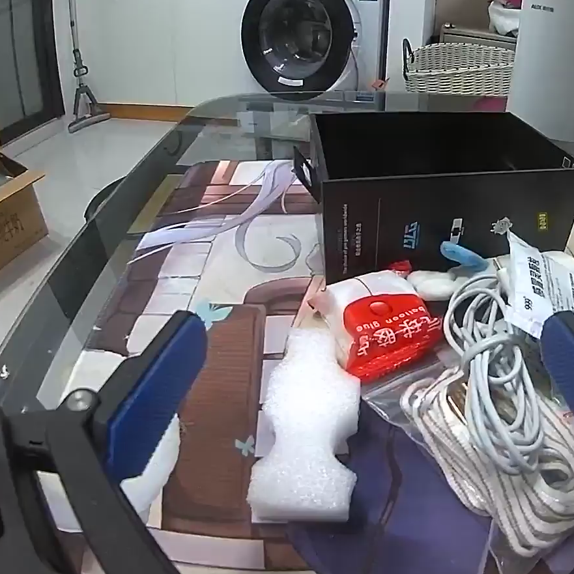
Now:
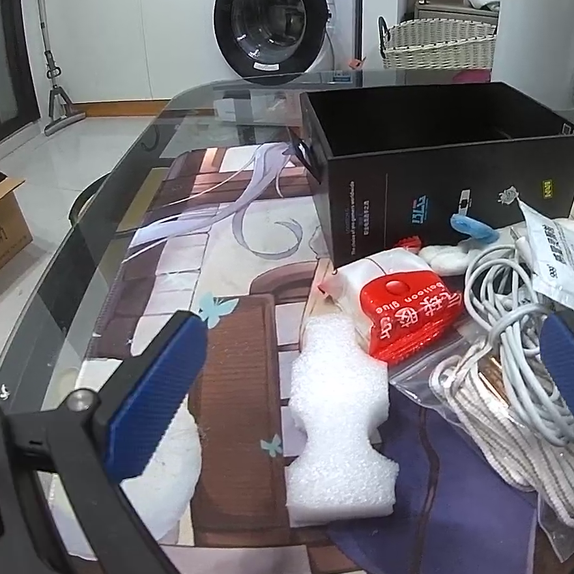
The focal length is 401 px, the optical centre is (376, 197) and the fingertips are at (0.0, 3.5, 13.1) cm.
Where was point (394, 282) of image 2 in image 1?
[378, 303]
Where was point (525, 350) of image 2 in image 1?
[492, 379]
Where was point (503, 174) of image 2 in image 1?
[497, 205]
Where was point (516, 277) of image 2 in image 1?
[495, 307]
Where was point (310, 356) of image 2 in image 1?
[289, 366]
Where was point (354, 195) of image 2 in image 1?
[347, 217]
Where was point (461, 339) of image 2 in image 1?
[438, 363]
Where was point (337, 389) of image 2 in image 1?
[310, 398]
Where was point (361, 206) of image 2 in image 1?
[354, 228]
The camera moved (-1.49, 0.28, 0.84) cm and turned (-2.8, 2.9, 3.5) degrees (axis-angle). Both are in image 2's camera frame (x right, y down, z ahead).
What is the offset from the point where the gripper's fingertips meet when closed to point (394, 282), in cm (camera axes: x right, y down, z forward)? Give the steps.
Same point in image 1: (378, 303)
Lens distortion: small
Without the rotation = (378, 303) rotated by (2.8, -2.9, -3.5) degrees = (364, 283)
Parallax in x = 364 - 394 = -30 px
Pixels from centre = 364 - 376 = -12 px
Depth = (focal length * move right - pixels from centre * move ahead) / parallax = (401 * (-1.49) - (-12) * 0.84) / (-30) = (-597.49 - (-10.08)) / (-30) = -587.41 / (-30) = 19.6 cm
Right of the camera = (x - centre x) * depth / focal length = (394 - 376) * 19.6 / 401 = 0.9 cm
Down from the camera = (y - centre y) * depth / focal length = (282 - 197) * 19.6 / 401 = 4.2 cm
From the fingertips = (right, down, depth) - fingertips = (0.9, 4.2, 19.6) - (0.0, 3.5, 13.1) = (0.9, 0.7, 6.5) cm
Between the fingers? no
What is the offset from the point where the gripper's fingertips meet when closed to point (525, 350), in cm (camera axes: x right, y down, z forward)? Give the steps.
Same point in image 1: (492, 379)
Lens distortion: noticeable, but triangulation still works here
Without the rotation = (492, 379) rotated by (2.8, -2.9, -3.5) degrees = (478, 347)
Parallax in x = 478 - 525 = -47 px
Pixels from centre = 478 - 376 = 102 px
Depth = (focal length * move right - pixels from centre * move ahead) / parallax = (401 * (-1.49) - 102 * 0.84) / (-47) = (-597.49 - 85.68) / (-47) = -683.17 / (-47) = 14.5 cm
Right of the camera ≈ 6.0 cm
Down from the camera ≈ 6.2 cm
From the fingertips = (right, down, depth) - fingertips = (6.0, 6.2, 14.5) - (0.0, 3.5, 13.1) = (6.0, 2.7, 1.4) cm
Between the fingers? no
